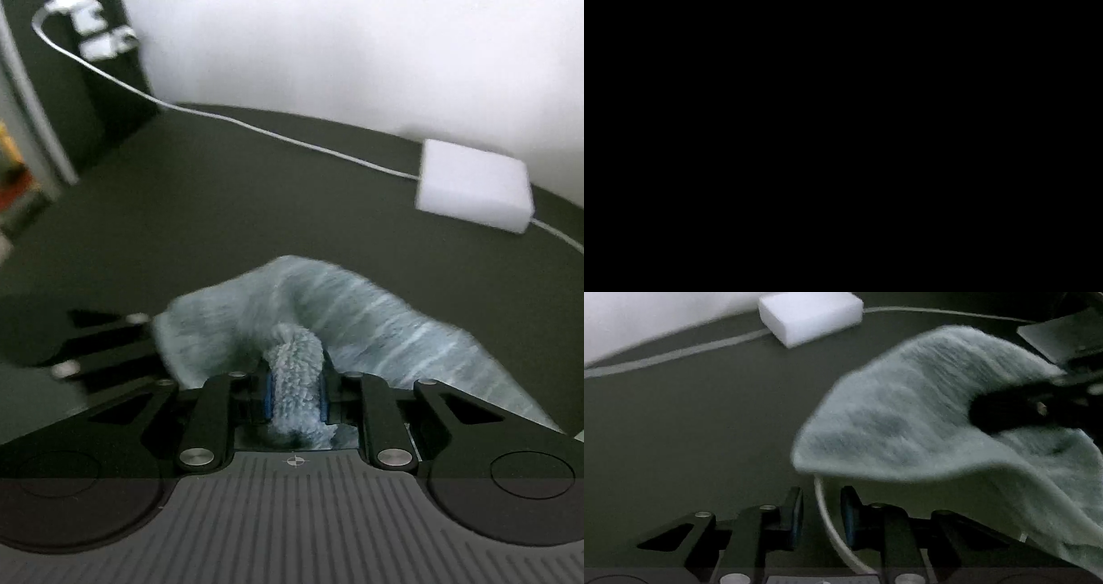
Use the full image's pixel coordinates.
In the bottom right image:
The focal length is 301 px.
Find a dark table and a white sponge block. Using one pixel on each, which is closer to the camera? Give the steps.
Dark table: at (639, 429), depth ≈ 23.5 cm
White sponge block: at (810, 312), depth ≈ 31.0 cm
Comparison: 23.5 < 31.0
Closer: dark table
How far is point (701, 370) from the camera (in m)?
0.292
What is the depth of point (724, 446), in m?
0.225
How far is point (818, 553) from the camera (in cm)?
15.9
